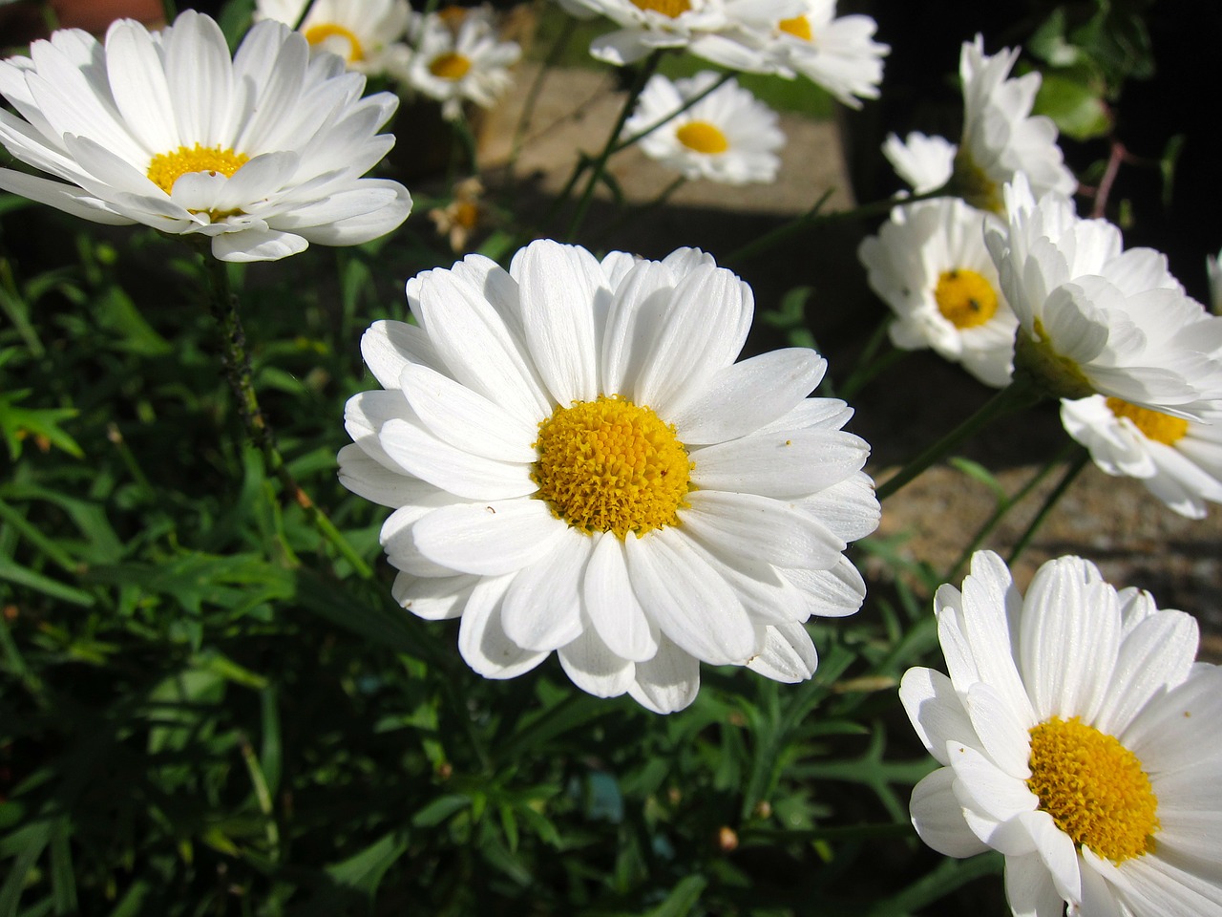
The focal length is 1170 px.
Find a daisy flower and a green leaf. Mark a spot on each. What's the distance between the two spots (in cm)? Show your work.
Daisy flower: at (606, 471), depth: about 11.3 cm
Green leaf: at (1073, 104), depth: about 22.6 cm
Gap in the image plane: about 11.4 cm
Depth gap = 22.6 - 11.3 = 11.3 cm
Distance = sqrt(gap in the image plane^2 + depth gap^2) = sqrt(11.4^2 + 11.3^2) = 16.1 cm
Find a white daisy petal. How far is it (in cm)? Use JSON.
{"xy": [779, 462], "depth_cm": 11.0}
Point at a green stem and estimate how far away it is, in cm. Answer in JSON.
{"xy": [257, 415], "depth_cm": 11.6}
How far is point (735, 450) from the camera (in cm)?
11.5
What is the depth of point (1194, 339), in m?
0.130
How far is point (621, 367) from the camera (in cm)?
12.0
